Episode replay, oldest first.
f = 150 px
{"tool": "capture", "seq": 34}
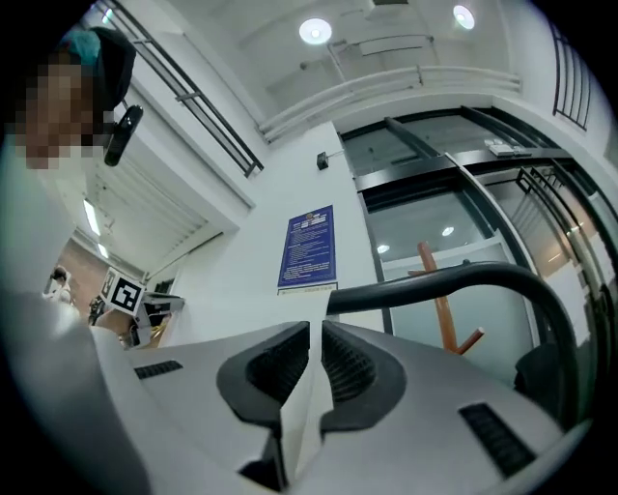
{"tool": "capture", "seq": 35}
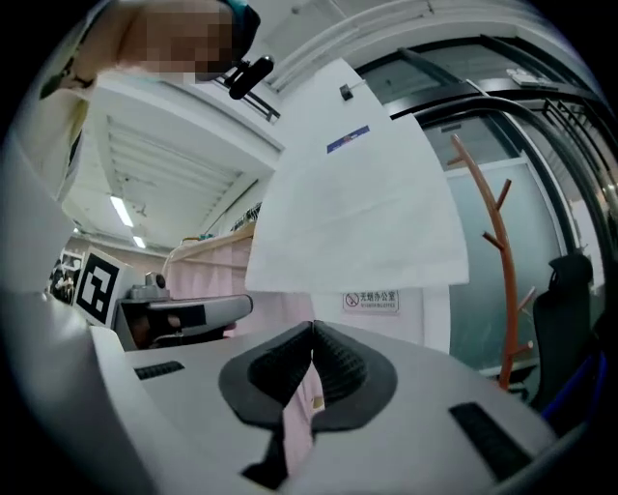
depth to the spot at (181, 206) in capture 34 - 132.8 cm.
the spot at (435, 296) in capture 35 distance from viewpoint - 40.7 cm.
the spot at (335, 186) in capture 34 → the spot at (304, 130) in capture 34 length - 241.2 cm.
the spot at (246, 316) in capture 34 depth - 68.6 cm.
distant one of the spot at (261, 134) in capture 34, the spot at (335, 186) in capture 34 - The spot at (261, 134) in capture 34.
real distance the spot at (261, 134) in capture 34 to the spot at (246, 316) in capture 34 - 327.3 cm.
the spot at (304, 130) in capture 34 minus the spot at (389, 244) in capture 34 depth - 141.8 cm.
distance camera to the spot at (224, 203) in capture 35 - 200.7 cm.
